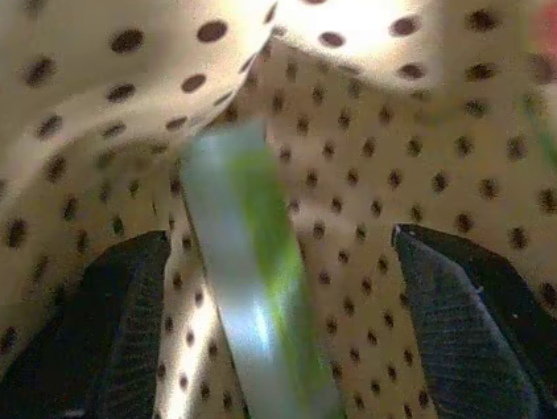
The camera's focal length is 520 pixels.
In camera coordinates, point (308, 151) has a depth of 12.9 centimeters.
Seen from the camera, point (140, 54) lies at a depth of 6.8 centimeters.
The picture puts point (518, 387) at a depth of 6.4 centimeters.
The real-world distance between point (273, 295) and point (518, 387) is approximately 6.6 centimeters.
